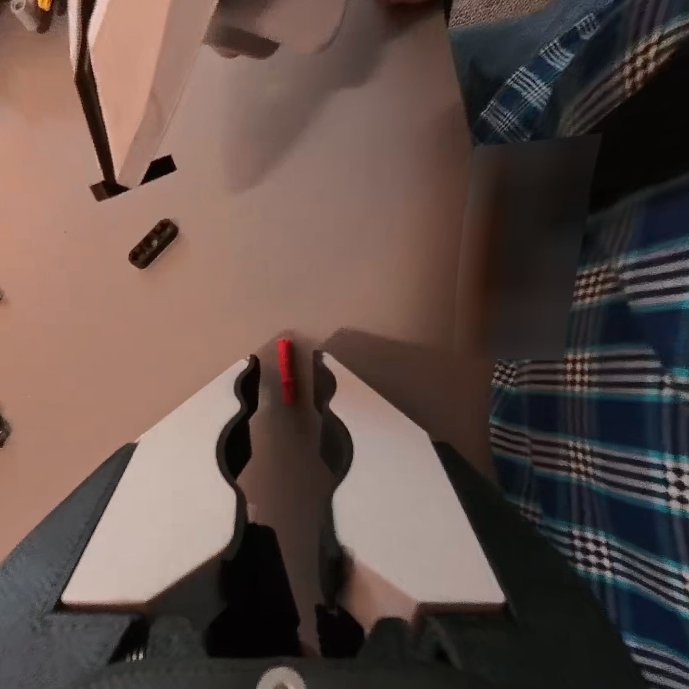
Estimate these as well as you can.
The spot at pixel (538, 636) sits 6 cm from the camera.
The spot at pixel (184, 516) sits 7 cm from the camera.
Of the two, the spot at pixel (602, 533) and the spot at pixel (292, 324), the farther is the spot at pixel (292, 324).
